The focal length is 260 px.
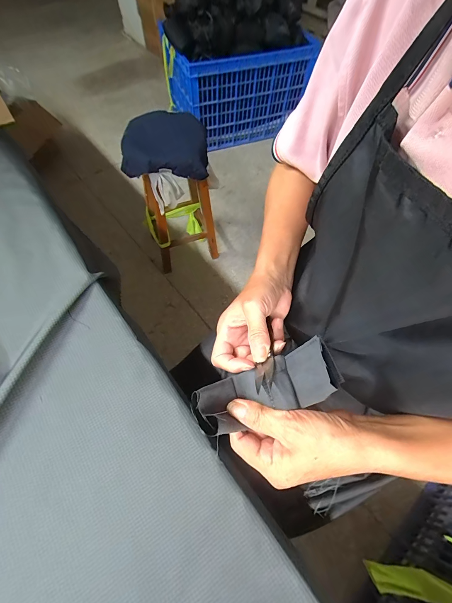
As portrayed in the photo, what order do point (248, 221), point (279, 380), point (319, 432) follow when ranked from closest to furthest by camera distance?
point (319, 432)
point (279, 380)
point (248, 221)

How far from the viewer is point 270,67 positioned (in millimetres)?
1453

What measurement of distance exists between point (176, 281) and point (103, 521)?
1.170 meters

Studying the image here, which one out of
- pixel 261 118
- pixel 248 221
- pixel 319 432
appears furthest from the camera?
pixel 261 118

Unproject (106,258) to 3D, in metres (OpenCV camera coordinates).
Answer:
(-0.283, -0.102, 0.627)

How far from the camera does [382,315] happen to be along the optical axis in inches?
7.08

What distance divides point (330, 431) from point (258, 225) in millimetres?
1457

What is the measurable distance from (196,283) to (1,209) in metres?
0.924

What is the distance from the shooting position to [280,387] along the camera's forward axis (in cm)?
22.0

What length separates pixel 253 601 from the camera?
0.245 metres

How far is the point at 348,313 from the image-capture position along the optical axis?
21.0 cm

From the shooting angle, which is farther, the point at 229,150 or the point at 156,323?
the point at 229,150

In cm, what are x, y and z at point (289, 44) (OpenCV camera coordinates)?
(34.3, -138.6, 142.8)

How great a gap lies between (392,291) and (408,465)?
12.7cm

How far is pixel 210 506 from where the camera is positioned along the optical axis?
277 mm

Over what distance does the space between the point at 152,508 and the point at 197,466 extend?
0.058 metres

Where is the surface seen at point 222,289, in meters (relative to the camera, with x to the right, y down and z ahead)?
(-0.016, -0.062, 1.348)

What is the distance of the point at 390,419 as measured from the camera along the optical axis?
222mm

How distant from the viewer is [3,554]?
0.257 meters

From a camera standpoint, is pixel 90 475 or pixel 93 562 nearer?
pixel 93 562

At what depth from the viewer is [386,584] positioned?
2.308ft

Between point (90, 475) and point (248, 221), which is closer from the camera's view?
point (90, 475)

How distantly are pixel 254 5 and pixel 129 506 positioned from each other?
1.949m
